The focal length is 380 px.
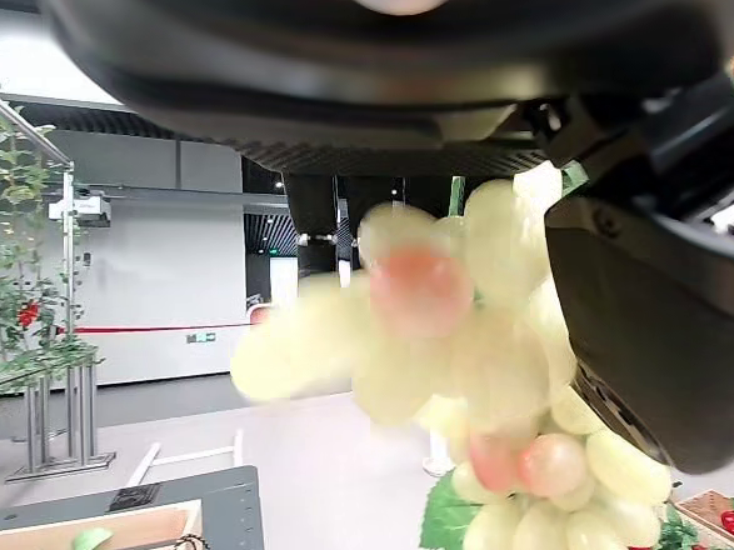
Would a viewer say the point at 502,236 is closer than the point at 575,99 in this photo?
No

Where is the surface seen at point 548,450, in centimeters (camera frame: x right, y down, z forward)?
(5.1, 4.9, 10.1)

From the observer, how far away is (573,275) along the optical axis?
0.224 ft

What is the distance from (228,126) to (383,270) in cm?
4.3

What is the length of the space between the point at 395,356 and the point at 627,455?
0.066 meters

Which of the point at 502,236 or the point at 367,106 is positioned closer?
the point at 367,106

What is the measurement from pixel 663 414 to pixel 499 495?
0.068 m

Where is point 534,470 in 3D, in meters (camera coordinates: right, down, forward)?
(0.047, 0.055, 0.102)

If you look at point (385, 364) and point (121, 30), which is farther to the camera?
point (385, 364)

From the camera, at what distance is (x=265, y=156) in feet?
0.260

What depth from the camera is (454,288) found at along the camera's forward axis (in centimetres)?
8.8

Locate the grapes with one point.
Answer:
(470, 340)

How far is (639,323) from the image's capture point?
0.058 metres

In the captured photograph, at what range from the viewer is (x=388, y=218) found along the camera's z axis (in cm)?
9.7

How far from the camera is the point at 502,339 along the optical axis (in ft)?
0.286

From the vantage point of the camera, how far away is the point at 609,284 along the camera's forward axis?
0.199ft

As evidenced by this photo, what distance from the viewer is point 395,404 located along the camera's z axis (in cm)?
9.0
